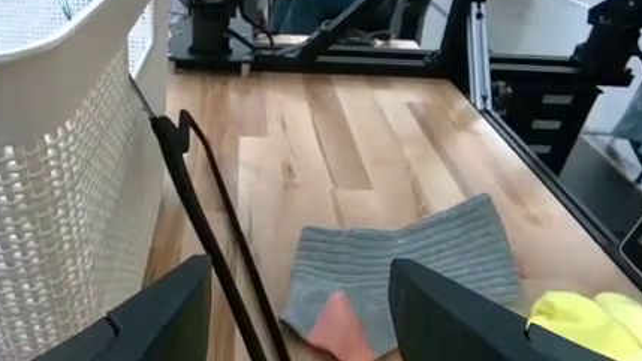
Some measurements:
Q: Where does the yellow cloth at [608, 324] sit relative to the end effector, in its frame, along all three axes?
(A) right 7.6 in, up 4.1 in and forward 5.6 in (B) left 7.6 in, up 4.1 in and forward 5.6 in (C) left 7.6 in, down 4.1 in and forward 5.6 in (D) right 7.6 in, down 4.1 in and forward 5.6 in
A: D
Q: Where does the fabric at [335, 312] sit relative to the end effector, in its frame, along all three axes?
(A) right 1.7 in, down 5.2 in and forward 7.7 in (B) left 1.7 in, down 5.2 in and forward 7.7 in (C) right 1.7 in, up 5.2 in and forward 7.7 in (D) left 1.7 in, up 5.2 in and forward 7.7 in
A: A
